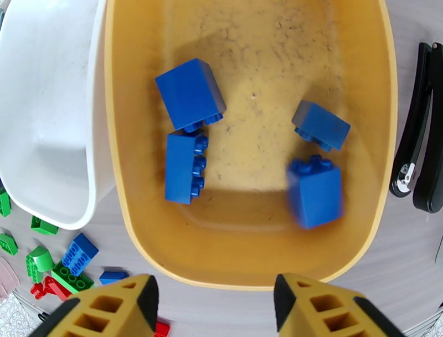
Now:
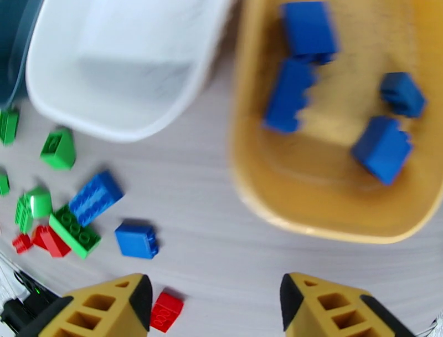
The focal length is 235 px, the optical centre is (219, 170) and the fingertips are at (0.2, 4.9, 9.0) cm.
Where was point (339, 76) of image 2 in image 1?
[241, 124]
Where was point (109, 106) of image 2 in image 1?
[61, 194]
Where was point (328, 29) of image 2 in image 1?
[209, 87]
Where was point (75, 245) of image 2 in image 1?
[74, 290]
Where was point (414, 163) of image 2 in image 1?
[350, 195]
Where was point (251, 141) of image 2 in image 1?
[159, 214]
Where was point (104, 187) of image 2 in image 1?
[80, 248]
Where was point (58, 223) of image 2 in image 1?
[58, 276]
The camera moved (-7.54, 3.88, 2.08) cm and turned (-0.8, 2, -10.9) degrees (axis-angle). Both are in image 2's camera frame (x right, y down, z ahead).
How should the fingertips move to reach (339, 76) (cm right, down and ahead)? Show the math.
In image 1: (241, 124)
Lens distortion: too large to triangulate
Depth by eye: about 15.1 cm
Right of the camera: about 9.3 cm
Down from the camera: about -7.2 cm
From the fingertips = (right, down, depth) - fingertips = (9.3, -7.2, 15.1) - (0.2, 4.9, 9.0) = (9.1, -12.1, 6.1) cm
If I closed now, would that point be between the fingertips? no
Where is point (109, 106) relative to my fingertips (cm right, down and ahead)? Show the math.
In image 1: (61, 194)
Lens distortion: too large to triangulate
Depth by eye: about 15.9 cm
Right of the camera: about -8.4 cm
Down from the camera: about -4.9 cm
From the fingertips = (right, down, depth) - fingertips = (-8.4, -4.9, 15.9) - (0.2, 4.9, 9.0) = (-8.6, -9.8, 6.9) cm
If I closed now, would that point be between the fingertips? no
